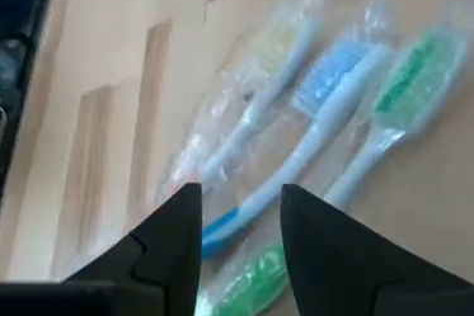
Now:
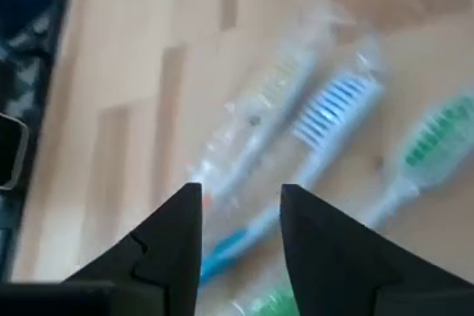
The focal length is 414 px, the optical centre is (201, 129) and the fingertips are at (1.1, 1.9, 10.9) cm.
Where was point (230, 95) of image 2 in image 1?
[219, 66]
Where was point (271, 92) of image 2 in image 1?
[266, 60]
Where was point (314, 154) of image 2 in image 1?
[314, 123]
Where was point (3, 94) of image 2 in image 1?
out of view
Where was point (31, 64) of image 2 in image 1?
[11, 51]
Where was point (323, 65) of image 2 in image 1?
[323, 28]
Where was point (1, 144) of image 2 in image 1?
out of view
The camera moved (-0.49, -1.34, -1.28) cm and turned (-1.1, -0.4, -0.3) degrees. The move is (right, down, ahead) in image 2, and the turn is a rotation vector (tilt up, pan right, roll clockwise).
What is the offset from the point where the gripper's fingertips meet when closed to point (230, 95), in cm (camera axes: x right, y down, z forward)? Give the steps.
In image 1: (219, 66)
Lens distortion: small
With the camera's turn undone = (219, 66) rotated by (1.1, 0.4, 0.3) degrees = (222, 58)
Parallax in y = 58 - 95 = -37 px
Pixels from centre = 58 - 129 = -71 px
Depth = (focal length · move down - pixels from centre · move ahead) / parallax = (414 · (-1.34) - (-71) · (-1.28)) / (-37) = (-554.76 - 90.88) / (-37) = -645.64 / (-37) = 17.4 cm
Right of the camera = (x - centre x) · depth / focal length = (230 - 201) · 17.4 / 414 = 1.2 cm
Down from the camera = (y - centre y) · depth / focal length = (95 - 129) · 17.4 / 414 = -1.4 cm
Offset = (right, down, depth) - fingertips = (1.2, -1.4, 17.4) - (1.1, 1.9, 10.9) = (0.1, -3.3, 6.5) cm
Would closing now pinch that exact spot? no
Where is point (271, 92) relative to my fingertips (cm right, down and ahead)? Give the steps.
In image 1: (266, 60)
Lens distortion: small
With the camera's turn undone = (266, 60) rotated by (1.1, 0.4, 0.3) degrees = (270, 52)
Parallax in y = 52 - 92 = -40 px
Pixels from centre = 52 - 129 = -77 px
Depth = (focal length · move down - pixels from centre · move ahead) / parallax = (414 · (-1.34) - (-77) · (-1.28)) / (-40) = (-554.76 - 98.56) / (-40) = -653.32 / (-40) = 16.3 cm
Right of the camera = (x - centre x) · depth / focal length = (271 - 201) · 16.3 / 414 = 2.8 cm
Down from the camera = (y - centre y) · depth / focal length = (92 - 129) · 16.3 / 414 = -1.5 cm
Offset = (right, down, depth) - fingertips = (2.8, -1.5, 16.3) - (1.1, 1.9, 10.9) = (1.7, -3.4, 5.4) cm
Would closing now pinch that exact spot? no
